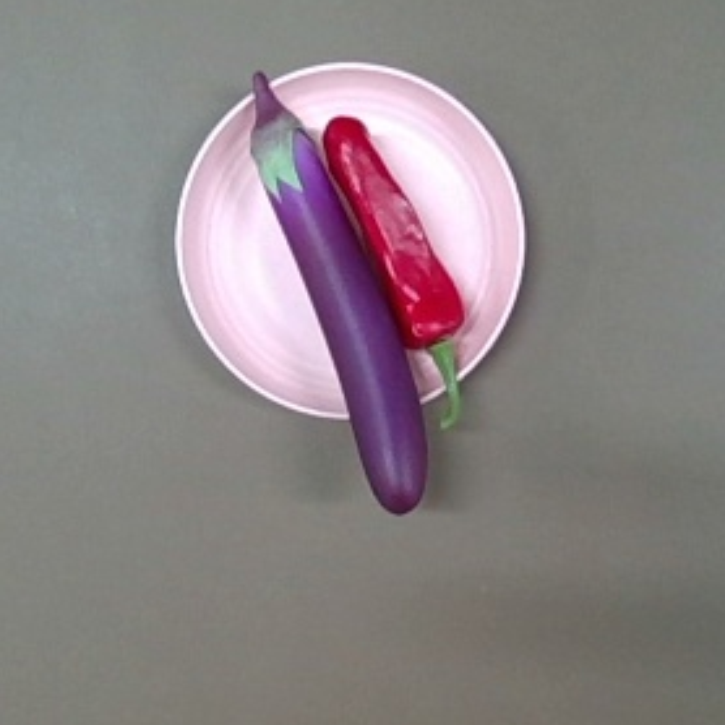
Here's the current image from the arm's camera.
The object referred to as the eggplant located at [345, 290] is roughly 245 mm long.
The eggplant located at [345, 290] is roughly 37 mm across.
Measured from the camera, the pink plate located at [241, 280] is 597 mm away.
